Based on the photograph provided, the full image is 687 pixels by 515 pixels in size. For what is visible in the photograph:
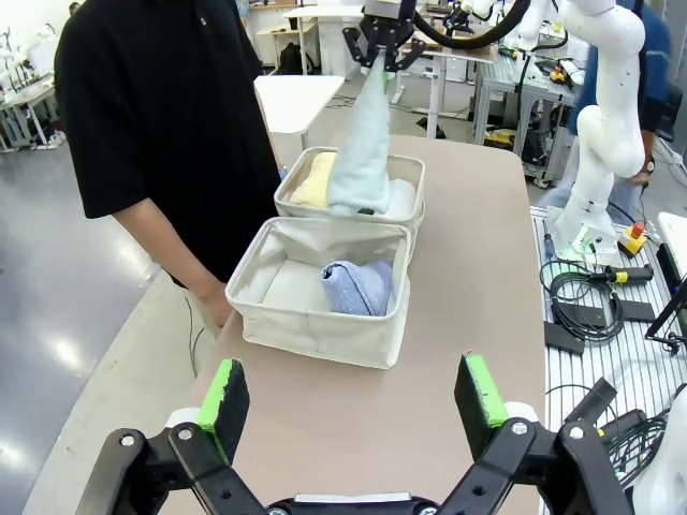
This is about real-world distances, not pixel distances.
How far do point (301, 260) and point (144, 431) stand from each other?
1211 mm

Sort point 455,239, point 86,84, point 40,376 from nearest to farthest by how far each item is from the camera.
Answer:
point 86,84 → point 455,239 → point 40,376

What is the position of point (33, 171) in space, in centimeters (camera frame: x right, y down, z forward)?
(-333.5, -98.2, 318.1)

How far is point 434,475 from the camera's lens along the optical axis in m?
0.504

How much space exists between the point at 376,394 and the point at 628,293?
801 mm

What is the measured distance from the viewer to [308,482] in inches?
19.89

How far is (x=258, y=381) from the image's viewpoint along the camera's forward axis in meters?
0.626

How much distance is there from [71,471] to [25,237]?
212.5 cm

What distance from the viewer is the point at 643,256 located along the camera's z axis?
0.946m

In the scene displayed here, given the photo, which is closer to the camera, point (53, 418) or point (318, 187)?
point (318, 187)

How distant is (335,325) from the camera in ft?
1.885

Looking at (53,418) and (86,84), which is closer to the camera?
(86,84)

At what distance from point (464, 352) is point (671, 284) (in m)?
0.807

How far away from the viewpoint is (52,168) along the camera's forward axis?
3.143 meters

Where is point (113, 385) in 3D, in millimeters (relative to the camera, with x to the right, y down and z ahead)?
(-1078, 585, 1550)

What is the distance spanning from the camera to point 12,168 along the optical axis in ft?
10.887

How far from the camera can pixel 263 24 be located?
3.921 metres

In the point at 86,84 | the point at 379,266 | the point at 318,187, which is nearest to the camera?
the point at 86,84

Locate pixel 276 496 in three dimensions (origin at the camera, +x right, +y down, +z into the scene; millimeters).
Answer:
(-96, 342, 491)

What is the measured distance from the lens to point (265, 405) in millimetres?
596

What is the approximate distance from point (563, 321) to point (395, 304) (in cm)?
52.8

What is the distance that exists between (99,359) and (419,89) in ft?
12.048

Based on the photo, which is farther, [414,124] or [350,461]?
[414,124]
